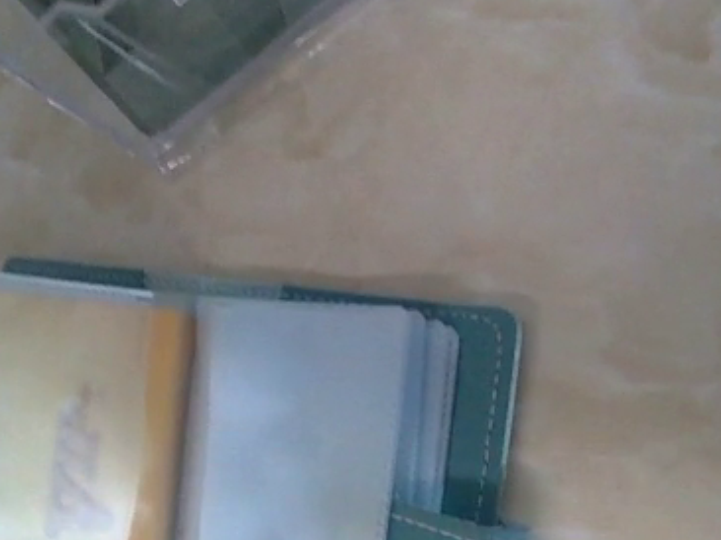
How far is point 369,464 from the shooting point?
0.15 metres

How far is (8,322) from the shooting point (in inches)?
7.40

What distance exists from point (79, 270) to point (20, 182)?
44 mm

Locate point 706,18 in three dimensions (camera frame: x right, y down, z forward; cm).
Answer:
(6.4, -4.6, 14.2)

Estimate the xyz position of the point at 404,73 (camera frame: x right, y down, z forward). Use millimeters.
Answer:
(10, -44, 175)

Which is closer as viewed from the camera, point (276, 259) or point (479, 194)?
point (479, 194)

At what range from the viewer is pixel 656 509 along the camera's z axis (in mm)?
135

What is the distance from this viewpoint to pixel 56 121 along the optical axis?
23.9cm

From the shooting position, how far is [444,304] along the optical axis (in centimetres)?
16.2

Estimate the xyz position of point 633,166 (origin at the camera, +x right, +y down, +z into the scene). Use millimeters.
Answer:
(52, -20, 145)

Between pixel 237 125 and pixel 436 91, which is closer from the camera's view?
pixel 436 91

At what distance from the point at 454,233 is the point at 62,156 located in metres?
0.13

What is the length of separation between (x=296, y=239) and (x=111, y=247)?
0.06 metres

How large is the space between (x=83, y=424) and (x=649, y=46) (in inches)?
5.63

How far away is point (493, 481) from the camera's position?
0.481 ft

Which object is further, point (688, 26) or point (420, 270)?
point (420, 270)

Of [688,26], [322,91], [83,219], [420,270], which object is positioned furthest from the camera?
[83,219]

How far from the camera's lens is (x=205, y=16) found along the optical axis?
184mm

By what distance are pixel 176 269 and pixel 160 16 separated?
6.2 centimetres

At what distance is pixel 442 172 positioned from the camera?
167 millimetres

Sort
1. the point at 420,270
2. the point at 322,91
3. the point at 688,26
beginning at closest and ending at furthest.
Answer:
the point at 688,26 → the point at 420,270 → the point at 322,91

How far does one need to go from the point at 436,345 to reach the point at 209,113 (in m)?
0.09

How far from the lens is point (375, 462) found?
6.04 inches
